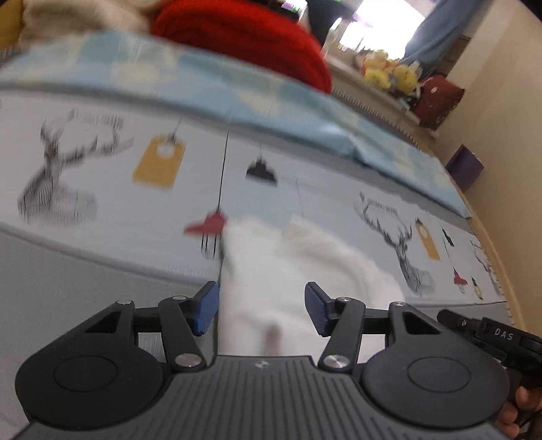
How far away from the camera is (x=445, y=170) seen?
1.03 m

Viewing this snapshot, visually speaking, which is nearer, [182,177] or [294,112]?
[182,177]

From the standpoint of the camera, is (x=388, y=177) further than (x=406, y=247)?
Yes

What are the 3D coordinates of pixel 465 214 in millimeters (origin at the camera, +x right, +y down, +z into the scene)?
(852, -55, 814)

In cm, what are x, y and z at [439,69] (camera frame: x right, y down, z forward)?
(133.1, -119.2, 127.4)

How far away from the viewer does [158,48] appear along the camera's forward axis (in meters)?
0.50

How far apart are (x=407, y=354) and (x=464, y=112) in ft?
5.71

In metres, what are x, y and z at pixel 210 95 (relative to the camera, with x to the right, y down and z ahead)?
(-0.120, -0.295, 0.501)

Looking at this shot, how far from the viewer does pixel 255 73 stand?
0.59m

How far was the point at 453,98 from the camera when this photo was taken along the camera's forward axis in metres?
1.02

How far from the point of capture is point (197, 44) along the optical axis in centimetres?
53.1

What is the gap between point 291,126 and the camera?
0.55m

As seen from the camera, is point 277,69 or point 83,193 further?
point 277,69

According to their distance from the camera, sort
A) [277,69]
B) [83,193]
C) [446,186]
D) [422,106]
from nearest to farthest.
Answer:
[83,193] → [277,69] → [446,186] → [422,106]

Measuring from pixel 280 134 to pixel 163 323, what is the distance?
1.743ft

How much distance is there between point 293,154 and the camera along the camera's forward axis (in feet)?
1.65

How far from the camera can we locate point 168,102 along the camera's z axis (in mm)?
448

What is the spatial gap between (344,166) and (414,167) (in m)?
0.46

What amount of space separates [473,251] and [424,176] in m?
0.34

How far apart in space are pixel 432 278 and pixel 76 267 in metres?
0.58

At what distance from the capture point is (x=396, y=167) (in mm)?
703

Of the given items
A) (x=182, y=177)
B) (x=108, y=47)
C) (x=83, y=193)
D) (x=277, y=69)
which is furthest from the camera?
(x=277, y=69)

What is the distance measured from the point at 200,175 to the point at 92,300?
9.01 inches
